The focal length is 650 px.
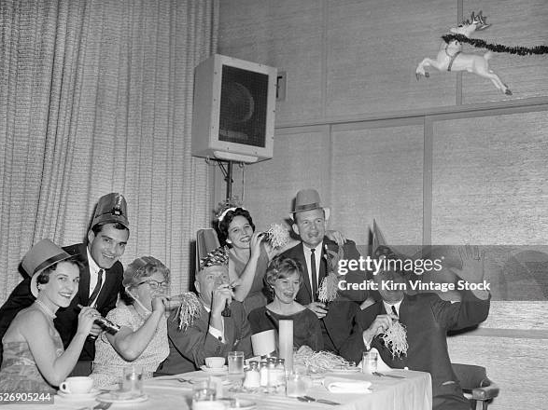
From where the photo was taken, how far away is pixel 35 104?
3855 millimetres

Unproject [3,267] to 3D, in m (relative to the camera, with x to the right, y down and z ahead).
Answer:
(-1.54, 0.36, 3.70)

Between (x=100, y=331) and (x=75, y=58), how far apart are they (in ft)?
6.28

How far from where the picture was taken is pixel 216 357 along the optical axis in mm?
2850

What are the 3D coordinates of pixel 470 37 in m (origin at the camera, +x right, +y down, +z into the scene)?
(1.36, -1.16, 4.48)

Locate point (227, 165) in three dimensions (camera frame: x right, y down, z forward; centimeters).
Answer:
(-39, -33, 538)

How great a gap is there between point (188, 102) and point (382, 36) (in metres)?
1.56

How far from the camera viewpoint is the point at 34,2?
382 cm

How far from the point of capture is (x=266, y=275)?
3375 millimetres

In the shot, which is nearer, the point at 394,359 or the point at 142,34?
the point at 394,359

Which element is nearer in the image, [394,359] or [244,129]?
[394,359]

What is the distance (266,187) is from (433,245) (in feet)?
4.72

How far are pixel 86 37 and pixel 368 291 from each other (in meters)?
2.38

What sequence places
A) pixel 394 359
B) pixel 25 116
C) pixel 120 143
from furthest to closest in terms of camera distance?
1. pixel 120 143
2. pixel 25 116
3. pixel 394 359

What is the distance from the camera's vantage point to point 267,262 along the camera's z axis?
401 centimetres

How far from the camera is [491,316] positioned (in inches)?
171

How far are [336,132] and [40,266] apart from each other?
293 centimetres

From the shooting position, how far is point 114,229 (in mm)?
3340

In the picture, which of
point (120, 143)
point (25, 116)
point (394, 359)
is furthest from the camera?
point (120, 143)

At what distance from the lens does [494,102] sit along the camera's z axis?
438cm

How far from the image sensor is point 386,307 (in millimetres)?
3255

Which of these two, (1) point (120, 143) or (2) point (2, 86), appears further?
(1) point (120, 143)

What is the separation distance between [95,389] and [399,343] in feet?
5.02
